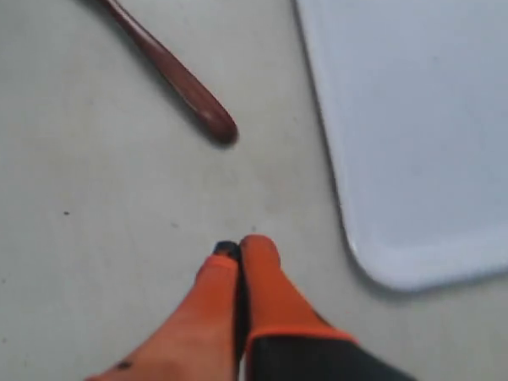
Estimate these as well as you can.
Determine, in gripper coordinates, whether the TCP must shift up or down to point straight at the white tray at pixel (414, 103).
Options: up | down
up
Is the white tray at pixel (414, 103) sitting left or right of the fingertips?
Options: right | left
right
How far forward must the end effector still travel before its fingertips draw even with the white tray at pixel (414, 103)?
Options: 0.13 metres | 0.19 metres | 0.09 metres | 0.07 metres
0.13 metres
